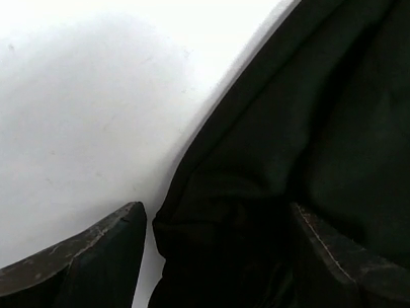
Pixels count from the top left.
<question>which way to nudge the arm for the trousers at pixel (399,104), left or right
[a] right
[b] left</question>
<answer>[a]</answer>
